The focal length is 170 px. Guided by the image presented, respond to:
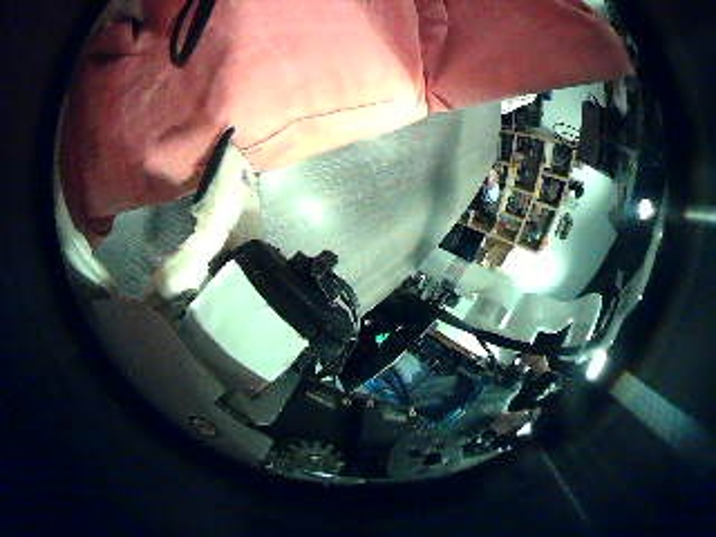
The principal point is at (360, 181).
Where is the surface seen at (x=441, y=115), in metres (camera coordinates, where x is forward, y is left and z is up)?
(0.228, -0.121, 0.098)

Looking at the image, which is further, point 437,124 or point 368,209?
point 437,124

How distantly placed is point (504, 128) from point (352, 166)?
2329mm

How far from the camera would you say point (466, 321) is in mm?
291

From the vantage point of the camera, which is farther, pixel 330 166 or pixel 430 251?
pixel 430 251

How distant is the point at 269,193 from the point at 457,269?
0.479m

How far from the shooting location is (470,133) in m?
0.333

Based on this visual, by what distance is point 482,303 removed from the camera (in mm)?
294

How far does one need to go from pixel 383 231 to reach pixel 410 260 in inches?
5.32

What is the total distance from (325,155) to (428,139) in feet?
0.505

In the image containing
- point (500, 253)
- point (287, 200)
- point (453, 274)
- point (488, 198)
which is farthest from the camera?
point (500, 253)

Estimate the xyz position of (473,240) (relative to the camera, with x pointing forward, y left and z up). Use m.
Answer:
(2.124, -1.657, -0.876)

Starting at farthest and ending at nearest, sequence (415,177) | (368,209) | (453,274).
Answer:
(453,274), (415,177), (368,209)

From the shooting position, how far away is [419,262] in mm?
327

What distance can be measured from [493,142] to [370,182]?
0.640 meters

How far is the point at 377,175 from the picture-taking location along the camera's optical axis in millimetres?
173

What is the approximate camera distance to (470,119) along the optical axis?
317mm

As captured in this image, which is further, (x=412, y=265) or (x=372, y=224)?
(x=412, y=265)

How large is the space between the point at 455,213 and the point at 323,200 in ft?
1.247

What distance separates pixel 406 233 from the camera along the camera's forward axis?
24.8 centimetres

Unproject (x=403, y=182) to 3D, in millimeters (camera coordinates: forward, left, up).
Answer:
(206, -53, -2)

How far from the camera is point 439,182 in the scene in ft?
0.906

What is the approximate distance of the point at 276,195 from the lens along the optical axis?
11.3cm
